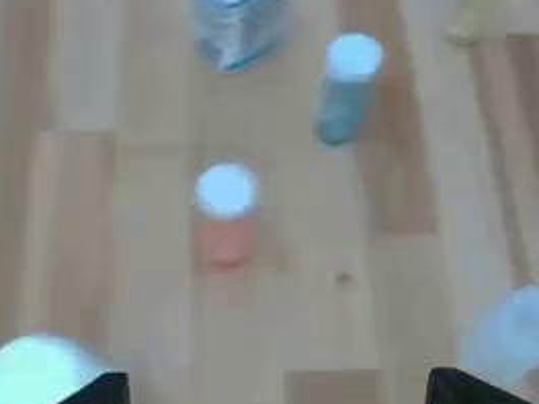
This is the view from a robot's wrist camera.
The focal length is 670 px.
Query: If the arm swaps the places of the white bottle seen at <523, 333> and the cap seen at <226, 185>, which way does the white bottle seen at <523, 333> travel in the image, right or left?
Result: Left.
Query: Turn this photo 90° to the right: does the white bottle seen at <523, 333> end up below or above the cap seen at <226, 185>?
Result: Below.
